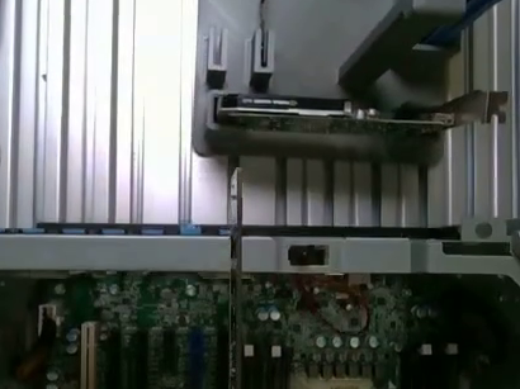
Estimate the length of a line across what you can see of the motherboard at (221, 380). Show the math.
Actual size ≈ 27.4 cm
Edge pixels: (43, 379), (395, 381)
Apparent size = √((395 − 43)² + (381 − 379)²) = 352 px
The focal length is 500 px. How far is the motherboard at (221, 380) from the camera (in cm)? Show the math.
Distance = focal length × actual size / apparent size = 500 × 27.4 / 352 = 38.9 cm
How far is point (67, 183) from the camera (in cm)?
40.7
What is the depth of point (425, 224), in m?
0.418
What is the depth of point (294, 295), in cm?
39.2
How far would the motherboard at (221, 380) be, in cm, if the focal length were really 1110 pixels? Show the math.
Distance = focal length × actual size / apparent size = 1110 × 27.4 / 352 = 86.4 cm
